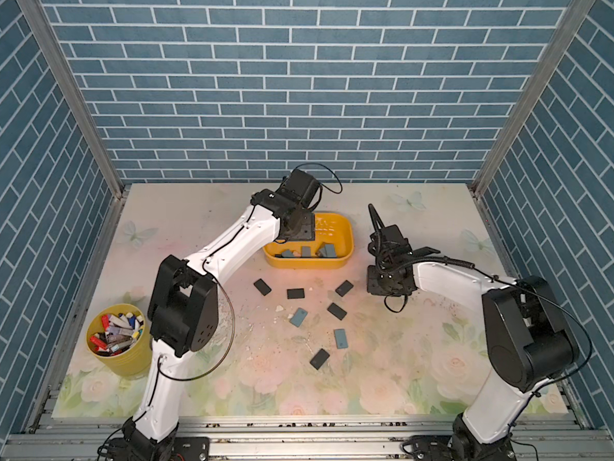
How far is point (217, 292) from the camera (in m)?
0.536
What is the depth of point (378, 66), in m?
0.952
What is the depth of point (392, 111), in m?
1.056
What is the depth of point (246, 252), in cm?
61.8
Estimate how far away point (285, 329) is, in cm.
92.7
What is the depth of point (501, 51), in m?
0.930
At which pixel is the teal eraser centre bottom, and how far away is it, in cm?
(341, 342), 90.1 cm
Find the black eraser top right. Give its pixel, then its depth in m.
(346, 286), 1.000 m
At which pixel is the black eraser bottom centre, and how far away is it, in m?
(317, 361), 0.874 m
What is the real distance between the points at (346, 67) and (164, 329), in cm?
74.9
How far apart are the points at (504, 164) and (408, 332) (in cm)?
61.7
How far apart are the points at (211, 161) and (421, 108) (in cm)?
63.8
